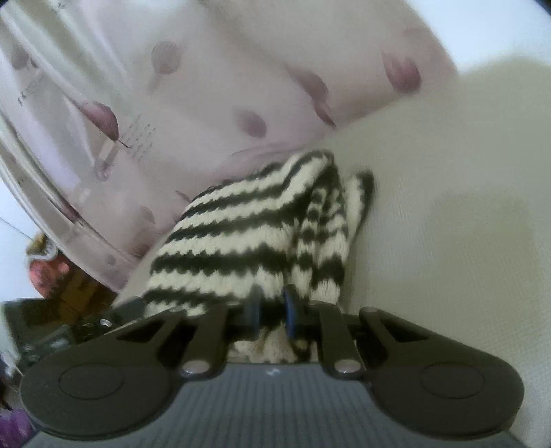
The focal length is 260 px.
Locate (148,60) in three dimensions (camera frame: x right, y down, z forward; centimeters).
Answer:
(-26.1, -35.1, 39.4)

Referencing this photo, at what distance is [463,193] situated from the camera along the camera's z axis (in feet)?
0.495

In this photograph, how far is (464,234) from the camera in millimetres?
132

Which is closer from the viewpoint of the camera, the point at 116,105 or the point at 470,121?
the point at 470,121

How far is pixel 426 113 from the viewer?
10.13 inches

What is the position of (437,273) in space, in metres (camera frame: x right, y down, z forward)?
(0.096, 0.025, 0.130)

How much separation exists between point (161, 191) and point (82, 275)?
2.670 feet

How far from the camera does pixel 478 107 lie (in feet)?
0.638

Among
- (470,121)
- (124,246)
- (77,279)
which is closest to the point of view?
(470,121)

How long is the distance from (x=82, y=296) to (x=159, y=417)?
1.387m

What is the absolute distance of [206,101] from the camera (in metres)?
0.454

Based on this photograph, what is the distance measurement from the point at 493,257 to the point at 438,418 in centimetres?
11.9

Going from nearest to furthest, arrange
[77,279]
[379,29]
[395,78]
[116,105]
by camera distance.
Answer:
[379,29], [395,78], [116,105], [77,279]

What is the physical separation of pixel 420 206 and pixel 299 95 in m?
0.328

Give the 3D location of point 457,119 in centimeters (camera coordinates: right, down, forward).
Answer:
(19.7, -12.2, 20.8)

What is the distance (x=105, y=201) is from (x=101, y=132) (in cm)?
26.6

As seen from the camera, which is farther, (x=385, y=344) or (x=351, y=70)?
(x=351, y=70)

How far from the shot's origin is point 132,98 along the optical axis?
17.50 inches

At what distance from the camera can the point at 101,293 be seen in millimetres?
1081

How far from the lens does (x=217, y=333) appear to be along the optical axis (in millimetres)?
70

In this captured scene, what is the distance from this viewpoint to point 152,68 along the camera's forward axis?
0.407 meters

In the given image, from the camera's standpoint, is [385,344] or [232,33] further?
[232,33]

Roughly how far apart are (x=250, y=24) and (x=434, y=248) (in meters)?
0.397
